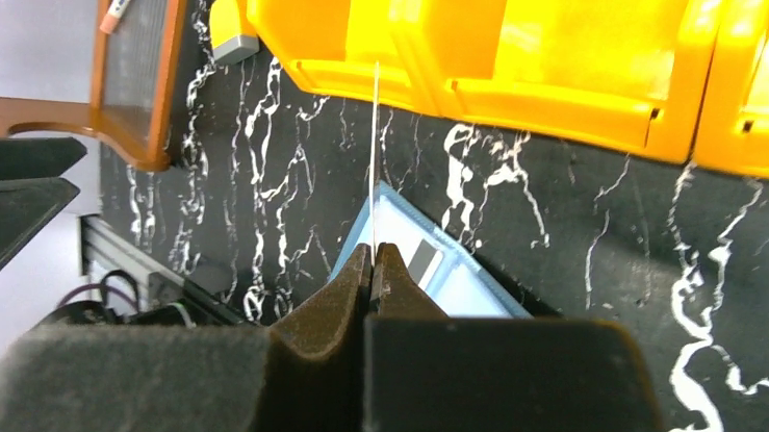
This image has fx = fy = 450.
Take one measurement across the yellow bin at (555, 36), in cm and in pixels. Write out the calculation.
True size ~ 12.7 cm
Opposite edges: (401, 53), (711, 53)
Apparent size = 711 - 401 = 310 px
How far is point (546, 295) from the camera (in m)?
0.255
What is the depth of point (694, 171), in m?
0.207
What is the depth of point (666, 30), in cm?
20.6
